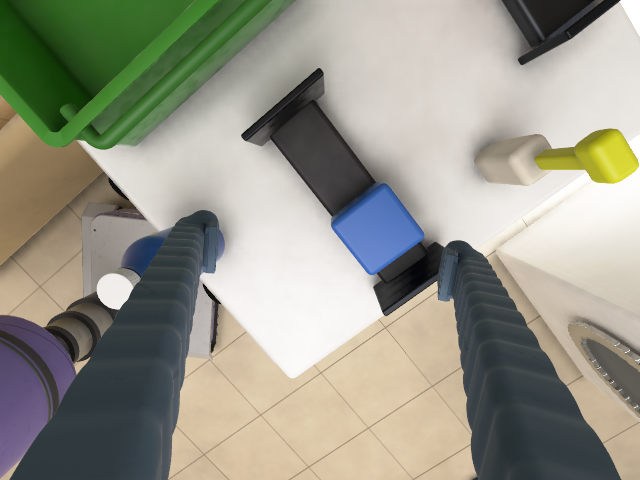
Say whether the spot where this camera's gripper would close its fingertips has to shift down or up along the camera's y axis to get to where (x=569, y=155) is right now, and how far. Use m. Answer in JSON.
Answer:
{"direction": "up", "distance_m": 0.089}

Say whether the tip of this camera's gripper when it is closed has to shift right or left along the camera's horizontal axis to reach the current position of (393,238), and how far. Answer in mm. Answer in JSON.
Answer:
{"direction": "right", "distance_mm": 85}

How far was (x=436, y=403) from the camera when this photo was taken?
1530 millimetres

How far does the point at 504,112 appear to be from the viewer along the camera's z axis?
48.4 cm

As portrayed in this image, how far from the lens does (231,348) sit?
4.926ft

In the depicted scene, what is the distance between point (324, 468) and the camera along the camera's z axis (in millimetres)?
1613

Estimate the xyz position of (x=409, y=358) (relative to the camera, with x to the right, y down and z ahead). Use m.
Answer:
(0.388, 0.514, 1.489)

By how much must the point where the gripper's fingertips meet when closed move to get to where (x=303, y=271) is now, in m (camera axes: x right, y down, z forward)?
(-0.034, 0.039, 0.235)

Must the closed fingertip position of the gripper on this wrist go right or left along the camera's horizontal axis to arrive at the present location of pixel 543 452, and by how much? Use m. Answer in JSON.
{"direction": "right", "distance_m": 0.041}

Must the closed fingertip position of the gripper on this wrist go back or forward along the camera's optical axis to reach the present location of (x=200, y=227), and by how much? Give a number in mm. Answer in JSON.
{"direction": "back", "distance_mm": 37}

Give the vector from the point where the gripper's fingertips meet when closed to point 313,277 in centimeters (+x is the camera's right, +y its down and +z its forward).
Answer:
(-1.8, 4.9, 23.7)

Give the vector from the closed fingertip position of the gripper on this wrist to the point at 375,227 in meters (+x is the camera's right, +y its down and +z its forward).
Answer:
(0.062, -0.026, 0.128)

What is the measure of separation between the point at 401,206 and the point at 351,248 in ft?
0.266

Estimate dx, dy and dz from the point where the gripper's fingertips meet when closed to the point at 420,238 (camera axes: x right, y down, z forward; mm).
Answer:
(119, -12, 130)

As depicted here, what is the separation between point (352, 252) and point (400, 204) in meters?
0.085

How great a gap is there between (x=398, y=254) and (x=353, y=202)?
0.089 meters

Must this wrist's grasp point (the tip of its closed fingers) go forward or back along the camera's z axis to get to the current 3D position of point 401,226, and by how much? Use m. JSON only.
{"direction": "forward", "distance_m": 0.127}

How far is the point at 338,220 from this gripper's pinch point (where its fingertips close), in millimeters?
134

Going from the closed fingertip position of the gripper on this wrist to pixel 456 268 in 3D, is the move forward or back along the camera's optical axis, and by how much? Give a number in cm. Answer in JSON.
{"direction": "back", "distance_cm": 4.5}

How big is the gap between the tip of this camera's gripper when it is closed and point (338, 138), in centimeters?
22.3
